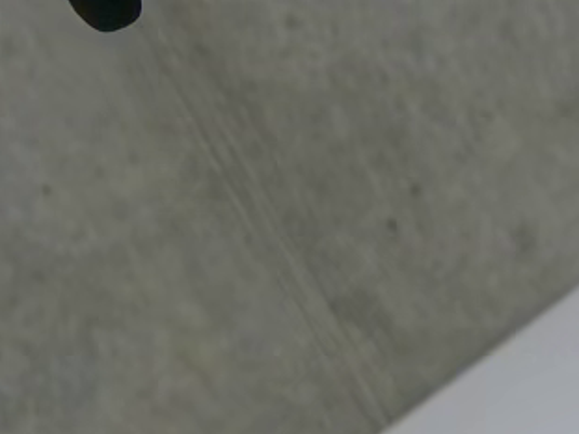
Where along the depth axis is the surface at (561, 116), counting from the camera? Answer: 71.1 cm or so.
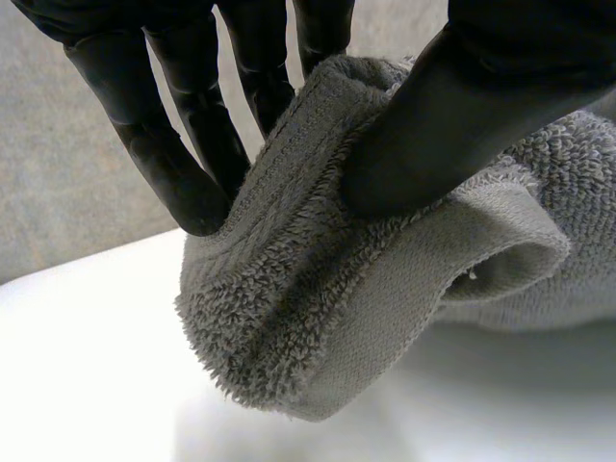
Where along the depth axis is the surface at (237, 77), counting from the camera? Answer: 66.3 cm or so.
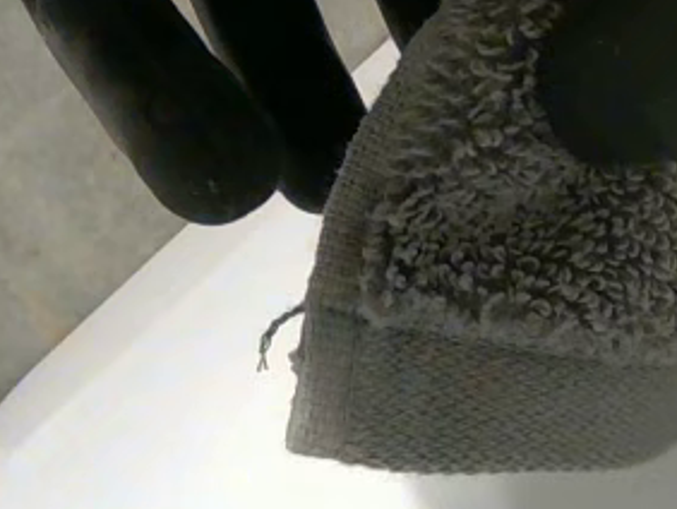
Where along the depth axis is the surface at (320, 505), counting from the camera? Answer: 28.4 cm or so.
